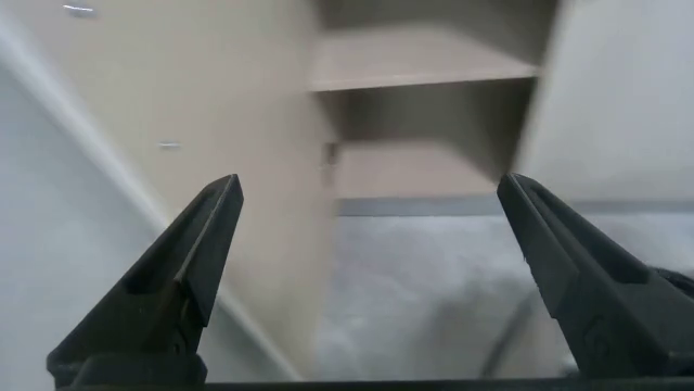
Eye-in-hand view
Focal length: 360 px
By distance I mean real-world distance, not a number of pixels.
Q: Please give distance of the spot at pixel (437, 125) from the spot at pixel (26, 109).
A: ~826 millimeters
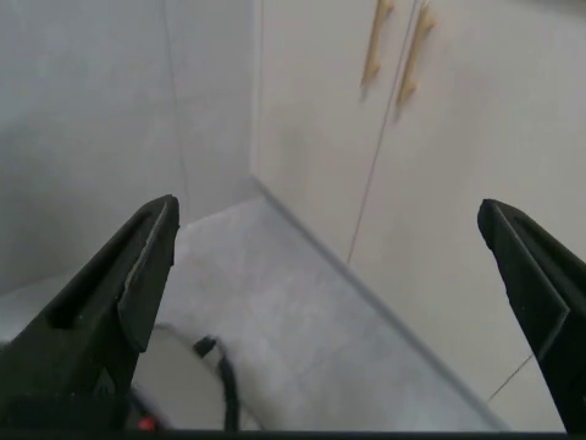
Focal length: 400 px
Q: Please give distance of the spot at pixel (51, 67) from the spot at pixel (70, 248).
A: ~465 millimeters
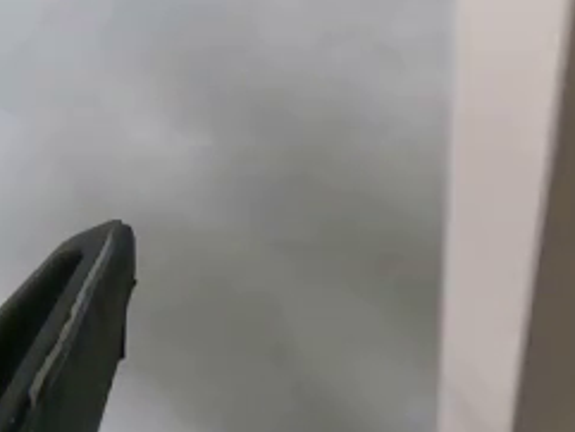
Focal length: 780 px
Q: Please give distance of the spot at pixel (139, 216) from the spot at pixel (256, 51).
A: ~184 millimeters
